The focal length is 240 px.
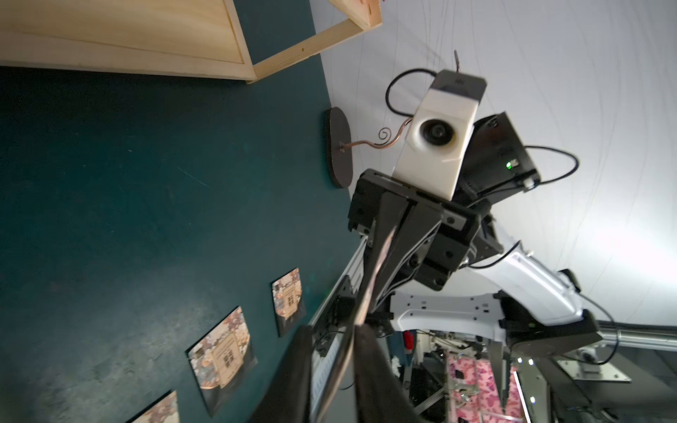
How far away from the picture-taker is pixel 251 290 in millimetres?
359

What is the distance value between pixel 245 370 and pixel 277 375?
1.075ft

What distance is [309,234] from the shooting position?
0.519 m

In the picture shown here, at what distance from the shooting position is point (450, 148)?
13.9 centimetres

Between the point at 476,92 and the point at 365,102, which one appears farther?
the point at 365,102

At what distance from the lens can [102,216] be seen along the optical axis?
21.3cm

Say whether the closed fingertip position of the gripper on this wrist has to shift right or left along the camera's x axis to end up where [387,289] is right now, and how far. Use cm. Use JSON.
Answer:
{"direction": "right", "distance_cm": 3.6}

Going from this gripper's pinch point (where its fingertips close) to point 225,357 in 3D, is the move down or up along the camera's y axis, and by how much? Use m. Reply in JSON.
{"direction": "down", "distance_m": 0.133}

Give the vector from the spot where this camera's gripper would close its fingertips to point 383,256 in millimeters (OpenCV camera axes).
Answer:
(31, -19, 57)

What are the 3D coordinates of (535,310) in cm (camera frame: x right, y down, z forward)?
(28.8, 14.3, 34.0)

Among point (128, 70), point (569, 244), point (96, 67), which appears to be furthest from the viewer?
point (569, 244)

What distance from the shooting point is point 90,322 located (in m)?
0.199

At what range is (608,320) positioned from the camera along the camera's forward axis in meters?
0.635

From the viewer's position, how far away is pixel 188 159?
29.0cm

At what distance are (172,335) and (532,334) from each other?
511mm

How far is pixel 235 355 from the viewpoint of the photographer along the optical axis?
0.317 m

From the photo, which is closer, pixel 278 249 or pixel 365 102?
pixel 278 249

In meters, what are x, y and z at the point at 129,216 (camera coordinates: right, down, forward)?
(-0.201, 0.011, 0.231)

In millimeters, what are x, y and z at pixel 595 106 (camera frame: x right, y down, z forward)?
(579, -202, 525)

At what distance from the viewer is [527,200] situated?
62.3 centimetres

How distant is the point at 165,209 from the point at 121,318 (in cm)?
10.3

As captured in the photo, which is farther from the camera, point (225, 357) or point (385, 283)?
point (225, 357)

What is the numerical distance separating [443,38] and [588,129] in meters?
0.387

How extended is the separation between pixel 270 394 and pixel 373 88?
0.730 metres

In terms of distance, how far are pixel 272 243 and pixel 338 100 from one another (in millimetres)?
499

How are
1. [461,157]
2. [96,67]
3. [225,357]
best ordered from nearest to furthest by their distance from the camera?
[461,157] < [96,67] < [225,357]

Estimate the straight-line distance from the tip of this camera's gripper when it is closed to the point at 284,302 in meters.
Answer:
0.351
